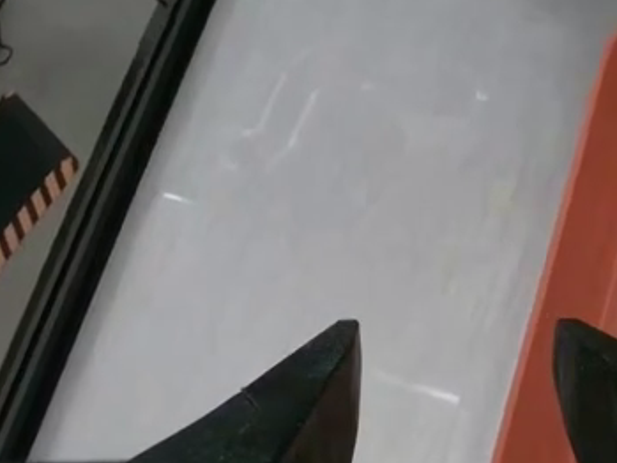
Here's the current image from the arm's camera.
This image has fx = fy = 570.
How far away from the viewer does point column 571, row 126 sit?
26.2cm

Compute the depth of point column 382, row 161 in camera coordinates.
30.7cm

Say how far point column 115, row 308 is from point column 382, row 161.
18.3cm

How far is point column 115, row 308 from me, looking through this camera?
36.3cm

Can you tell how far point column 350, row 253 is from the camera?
29.8cm

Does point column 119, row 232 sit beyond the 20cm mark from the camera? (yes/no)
yes

